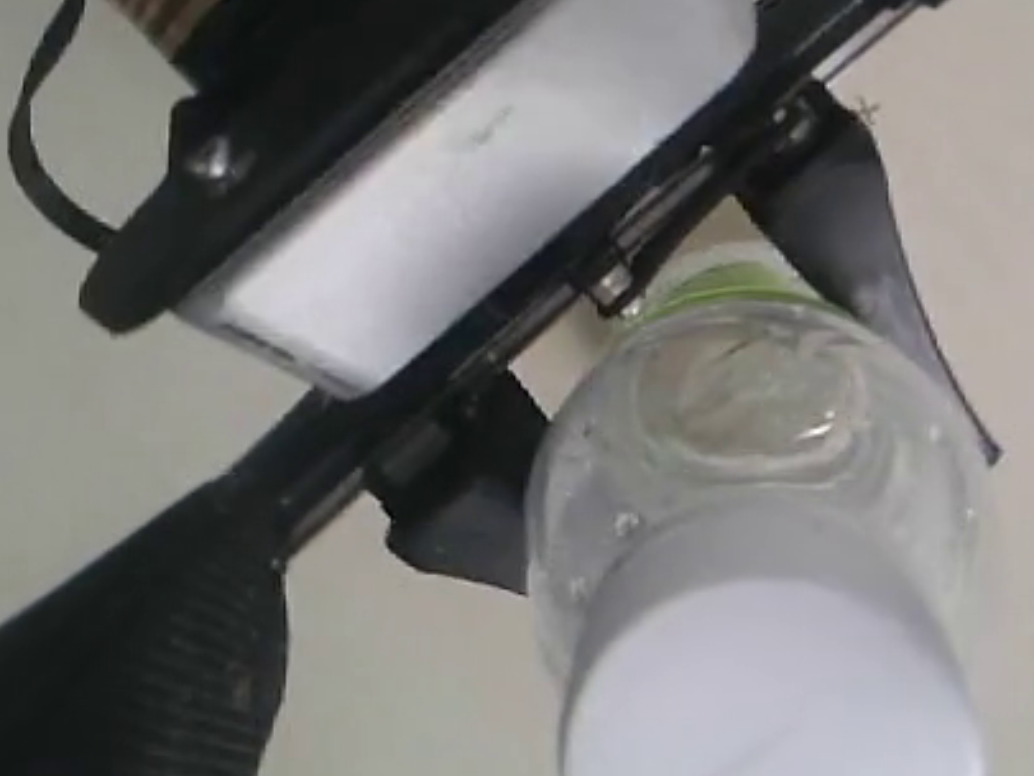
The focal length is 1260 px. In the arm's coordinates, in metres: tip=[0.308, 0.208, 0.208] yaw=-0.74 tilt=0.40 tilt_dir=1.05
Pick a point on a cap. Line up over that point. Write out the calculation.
Cap: pixel (769, 726)
Going straight down, the gripper lands at: (693, 572)
Offset right in the image ~ 0.007 m
Offset up in the image ~ -0.012 m
Image right, in the arm's axes = (cos(yaw), sin(yaw)) = (cos(-0.74), sin(-0.74)) = (0.738, -0.674)
Image up, in the arm's axes = (-sin(yaw), cos(yaw)) = (0.674, 0.738)
Move = offset right * image right + offset up * image up = 0.007 * (0.738, -0.674) + (-0.012) * (0.674, 0.738) = (-0.003, -0.014) m
Goal = tip + move = (0.308, 0.208) + (-0.003, -0.014) = (0.305, 0.194) m
Distance to move = sqrt((-0.003)**2 + (-0.014)**2) = 0.014 m
Lined up to begin with (within 0.02 m)? 0.014 < 0.02, so yes
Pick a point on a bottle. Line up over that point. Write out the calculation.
Bottle: pixel (751, 496)
Going straight down, the gripper lands at: (693, 572)
Offset right in the image ~ 0.005 m
Offset up in the image ~ 0.005 m
Image right, in the arm's axes = (cos(yaw), sin(yaw)) = (cos(-0.74), sin(-0.74)) = (0.738, -0.674)
Image up, in the arm's axes = (-sin(yaw), cos(yaw)) = (0.674, 0.738)
Move = offset right * image right + offset up * image up = 0.005 * (0.738, -0.674) + 0.005 * (0.674, 0.738) = (0.007, 0.000) m
Goal = tip + move = (0.308, 0.208) + (0.007, 0.000) = (0.315, 0.208) m
Distance to move = sqrt(0.007**2 + 0.000**2) = 0.007 m
Lined up to begin with (within 0.02 m)? 0.007 < 0.02, so yes
